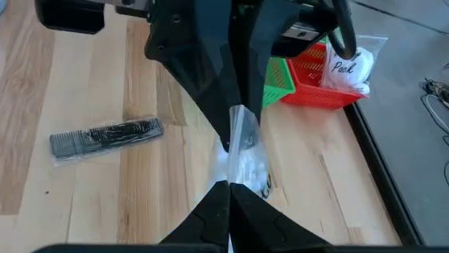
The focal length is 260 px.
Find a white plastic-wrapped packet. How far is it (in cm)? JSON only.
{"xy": [345, 77], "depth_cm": 44.1}
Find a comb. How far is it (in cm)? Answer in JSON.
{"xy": [73, 144], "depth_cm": 28.5}
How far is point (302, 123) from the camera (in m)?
0.44
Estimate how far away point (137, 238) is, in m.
0.26
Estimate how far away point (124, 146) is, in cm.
30.5
